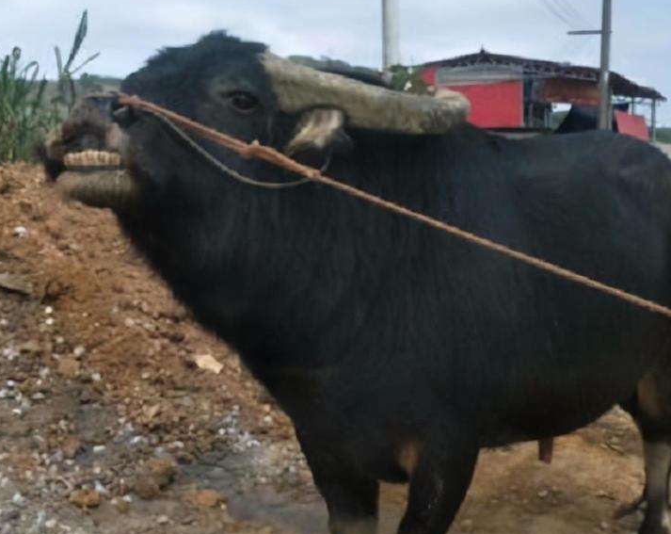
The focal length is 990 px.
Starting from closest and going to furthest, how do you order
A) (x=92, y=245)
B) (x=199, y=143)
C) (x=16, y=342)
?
(x=199, y=143) < (x=16, y=342) < (x=92, y=245)

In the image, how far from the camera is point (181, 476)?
476cm

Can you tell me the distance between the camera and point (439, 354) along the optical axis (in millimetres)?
2965

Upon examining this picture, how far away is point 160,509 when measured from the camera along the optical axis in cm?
441

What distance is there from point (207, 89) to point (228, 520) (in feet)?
7.56

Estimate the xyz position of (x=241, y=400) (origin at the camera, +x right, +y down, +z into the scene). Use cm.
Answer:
(-51, 72, 536)

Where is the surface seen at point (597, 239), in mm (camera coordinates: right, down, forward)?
(914, -96, 3424)

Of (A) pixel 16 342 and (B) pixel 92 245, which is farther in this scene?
(B) pixel 92 245

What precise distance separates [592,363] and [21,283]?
3453 mm

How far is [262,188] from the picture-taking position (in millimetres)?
2805

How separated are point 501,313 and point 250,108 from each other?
39.4 inches

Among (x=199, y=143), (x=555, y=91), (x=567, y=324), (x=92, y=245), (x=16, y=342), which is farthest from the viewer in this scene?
(x=555, y=91)

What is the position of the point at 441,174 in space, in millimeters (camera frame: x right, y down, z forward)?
(340, -295, 3152)

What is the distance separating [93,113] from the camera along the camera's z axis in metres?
2.63

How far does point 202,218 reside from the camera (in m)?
2.73

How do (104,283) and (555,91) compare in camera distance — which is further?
(555,91)

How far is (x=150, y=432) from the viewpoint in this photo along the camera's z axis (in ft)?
16.3

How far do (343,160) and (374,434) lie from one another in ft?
2.72

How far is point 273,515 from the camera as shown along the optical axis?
448cm

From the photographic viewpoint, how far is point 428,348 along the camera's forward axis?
2959 millimetres

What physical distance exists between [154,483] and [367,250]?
207 cm

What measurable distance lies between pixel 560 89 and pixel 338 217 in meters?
24.4

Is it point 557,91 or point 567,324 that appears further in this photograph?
point 557,91
